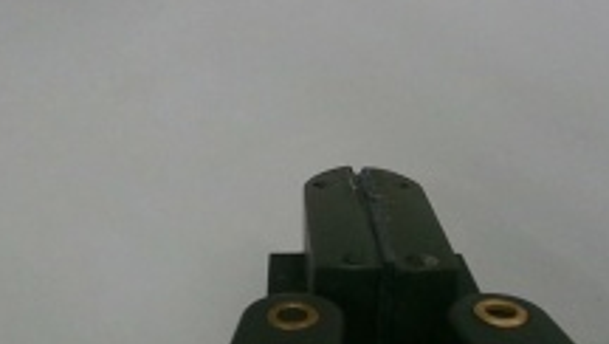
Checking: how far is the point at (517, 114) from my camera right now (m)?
0.160 m or so.
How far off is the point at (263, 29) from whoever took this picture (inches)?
Roughly 7.2 in.
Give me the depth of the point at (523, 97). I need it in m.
The camera is 0.162 m from the point at (523, 97).
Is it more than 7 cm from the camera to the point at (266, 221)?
Yes.
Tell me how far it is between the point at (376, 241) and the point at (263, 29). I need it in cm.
Best guess: 10.8 cm.
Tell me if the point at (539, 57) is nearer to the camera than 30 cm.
Yes.
